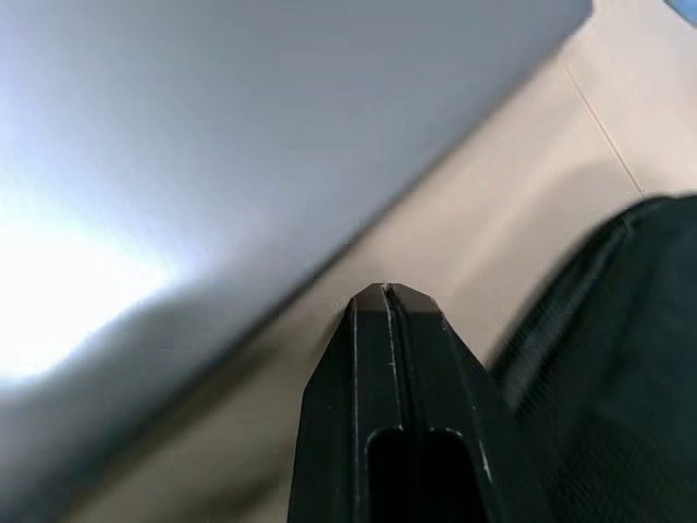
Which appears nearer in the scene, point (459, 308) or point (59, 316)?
point (59, 316)

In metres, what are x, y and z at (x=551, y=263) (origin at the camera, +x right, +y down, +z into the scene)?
(0.062, 0.001, 0.130)

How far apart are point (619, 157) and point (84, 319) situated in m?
0.18

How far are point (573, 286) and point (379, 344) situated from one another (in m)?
0.08

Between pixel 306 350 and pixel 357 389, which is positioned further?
pixel 306 350

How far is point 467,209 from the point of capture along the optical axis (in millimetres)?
122

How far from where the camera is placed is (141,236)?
0.07 metres

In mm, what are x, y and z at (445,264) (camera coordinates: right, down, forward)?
(26, 1, 114)

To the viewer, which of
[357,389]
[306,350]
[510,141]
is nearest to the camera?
[357,389]

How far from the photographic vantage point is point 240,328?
74mm

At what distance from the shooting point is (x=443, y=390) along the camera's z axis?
0.06 meters

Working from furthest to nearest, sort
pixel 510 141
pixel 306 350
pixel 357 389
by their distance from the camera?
pixel 510 141 > pixel 306 350 > pixel 357 389

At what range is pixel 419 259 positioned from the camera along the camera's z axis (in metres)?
0.11

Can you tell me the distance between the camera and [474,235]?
121mm

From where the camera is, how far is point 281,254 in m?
0.08

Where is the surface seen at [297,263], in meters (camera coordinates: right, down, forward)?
(-0.009, 0.001, 0.079)

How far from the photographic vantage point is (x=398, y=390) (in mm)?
63

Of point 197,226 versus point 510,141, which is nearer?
point 197,226

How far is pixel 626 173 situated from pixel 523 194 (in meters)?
0.06

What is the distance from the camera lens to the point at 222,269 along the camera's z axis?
73 millimetres

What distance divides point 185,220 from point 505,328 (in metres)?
0.09

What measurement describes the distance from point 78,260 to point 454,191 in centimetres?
9.3
